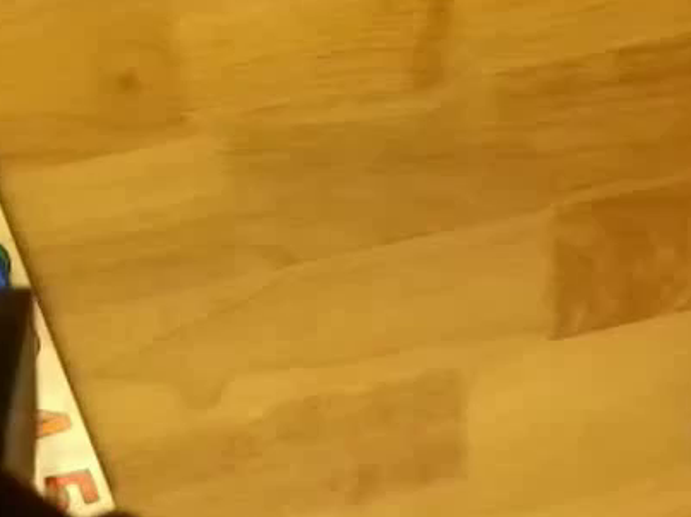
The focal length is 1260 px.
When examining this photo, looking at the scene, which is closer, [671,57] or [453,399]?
[671,57]

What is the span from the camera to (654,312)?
2.211 ft

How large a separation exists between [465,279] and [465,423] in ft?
0.282

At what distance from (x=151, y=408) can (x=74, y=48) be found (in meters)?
0.192

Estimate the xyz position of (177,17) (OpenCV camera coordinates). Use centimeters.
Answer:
(-7.2, -10.4, 53.5)

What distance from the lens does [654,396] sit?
700 mm

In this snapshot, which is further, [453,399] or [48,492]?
[453,399]

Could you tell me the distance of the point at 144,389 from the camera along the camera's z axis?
61.7 cm

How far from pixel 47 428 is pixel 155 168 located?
14.3 cm

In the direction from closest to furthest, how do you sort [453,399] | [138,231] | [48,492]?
[138,231], [48,492], [453,399]

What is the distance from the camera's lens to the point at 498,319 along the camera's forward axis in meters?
0.652

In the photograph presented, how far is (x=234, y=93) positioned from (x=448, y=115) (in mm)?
102

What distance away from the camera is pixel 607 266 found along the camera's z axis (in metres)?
0.653

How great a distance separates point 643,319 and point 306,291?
0.590 feet

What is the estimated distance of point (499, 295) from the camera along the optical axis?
2.117ft

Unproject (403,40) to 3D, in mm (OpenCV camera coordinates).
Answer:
(25, -98, 568)

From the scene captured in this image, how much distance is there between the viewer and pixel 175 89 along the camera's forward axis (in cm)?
54.9

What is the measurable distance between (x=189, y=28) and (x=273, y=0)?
38 mm

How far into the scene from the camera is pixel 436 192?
0.609 meters

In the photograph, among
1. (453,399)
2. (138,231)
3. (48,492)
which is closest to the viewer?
(138,231)

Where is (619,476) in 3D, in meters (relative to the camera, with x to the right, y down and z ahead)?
(0.145, 0.117, 0.719)

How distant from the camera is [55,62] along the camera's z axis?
1.737ft
